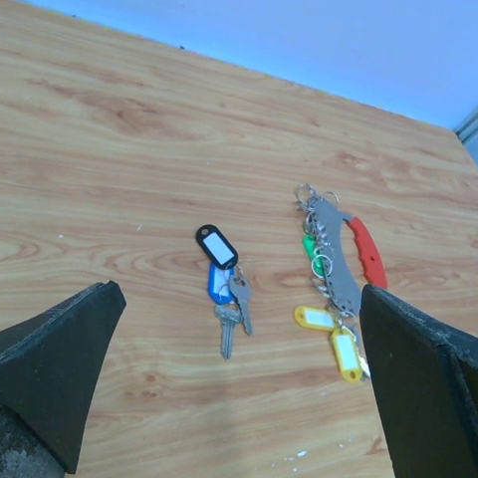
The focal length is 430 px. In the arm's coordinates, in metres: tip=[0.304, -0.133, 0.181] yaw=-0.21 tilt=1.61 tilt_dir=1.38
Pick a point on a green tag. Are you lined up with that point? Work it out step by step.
Green tag: pixel (309, 241)
Going straight down, the gripper lands at: (116, 435)
Offset right in the picture: about 0.161 m
Offset up in the picture: about 0.216 m
Picture right, in the arm's axes = (cos(yaw), sin(yaw)) = (cos(-0.21), sin(-0.21)) = (0.978, -0.208)
Picture up, in the arm's axes = (-sin(yaw), cos(yaw)) = (0.208, 0.978)
Move = offset right * picture right + offset up * picture up = 0.161 * (0.978, -0.208) + 0.216 * (0.208, 0.978) = (0.202, 0.178) m
Goal = tip + move = (0.304, -0.133) + (0.202, 0.178) = (0.506, 0.045) m
Length of the move = sqrt(0.202^2 + 0.178^2) = 0.269 m
Lined up (within 0.02 m)? 0.269 >= 0.02, so no
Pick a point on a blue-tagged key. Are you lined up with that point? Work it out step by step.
Blue-tagged key: pixel (217, 276)
Going straight down, the gripper lands at: (116, 435)
Offset right in the picture: about 0.059 m
Offset up in the picture: about 0.136 m
Picture right, in the arm's axes = (cos(yaw), sin(yaw)) = (cos(-0.21), sin(-0.21)) = (0.978, -0.208)
Picture up, in the arm's axes = (-sin(yaw), cos(yaw)) = (0.208, 0.978)
Move = offset right * picture right + offset up * picture up = 0.059 * (0.978, -0.208) + 0.136 * (0.208, 0.978) = (0.086, 0.121) m
Goal = tip + move = (0.304, -0.133) + (0.086, 0.121) = (0.390, -0.012) m
Length of the move = sqrt(0.086^2 + 0.121^2) = 0.148 m
Lined up (within 0.02 m)? 0.148 >= 0.02, so no
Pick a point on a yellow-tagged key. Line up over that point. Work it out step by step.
Yellow-tagged key: pixel (344, 343)
Going straight down, the gripper lands at: (116, 435)
Offset right in the picture: about 0.185 m
Offset up in the picture: about 0.104 m
Picture right, in the arm's axes = (cos(yaw), sin(yaw)) = (cos(-0.21), sin(-0.21)) = (0.978, -0.208)
Picture up, in the arm's axes = (-sin(yaw), cos(yaw)) = (0.208, 0.978)
Move = offset right * picture right + offset up * picture up = 0.185 * (0.978, -0.208) + 0.104 * (0.208, 0.978) = (0.203, 0.063) m
Goal = tip + move = (0.304, -0.133) + (0.203, 0.063) = (0.507, -0.070) m
Length of the move = sqrt(0.203^2 + 0.063^2) = 0.213 m
Lined up to begin with (within 0.02 m)? 0.213 >= 0.02, so no
